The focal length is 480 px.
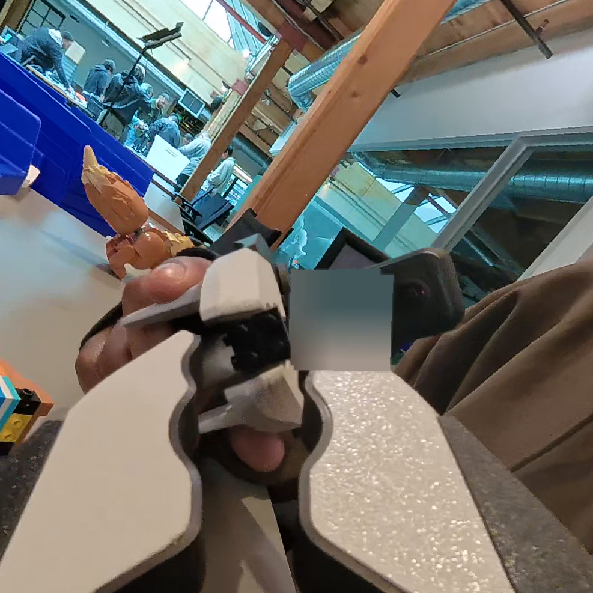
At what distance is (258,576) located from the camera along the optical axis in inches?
9.74

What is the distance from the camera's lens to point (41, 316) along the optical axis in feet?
1.164

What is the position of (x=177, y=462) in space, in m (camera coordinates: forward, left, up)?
(0.079, 0.021, -0.029)

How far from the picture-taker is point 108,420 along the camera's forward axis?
8.8 cm

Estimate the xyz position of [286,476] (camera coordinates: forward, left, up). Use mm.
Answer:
(353, 8, -141)

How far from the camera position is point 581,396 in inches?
10.71

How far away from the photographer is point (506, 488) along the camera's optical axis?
0.078 meters

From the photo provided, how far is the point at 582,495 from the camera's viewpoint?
234mm

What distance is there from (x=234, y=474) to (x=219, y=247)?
1.082 meters

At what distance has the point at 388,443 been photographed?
0.087 metres

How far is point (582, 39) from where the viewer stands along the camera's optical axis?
3552 mm

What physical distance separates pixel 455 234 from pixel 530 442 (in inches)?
136.24

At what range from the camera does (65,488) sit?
0.072m

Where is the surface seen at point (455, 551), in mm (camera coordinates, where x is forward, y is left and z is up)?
(66, -22, -37)
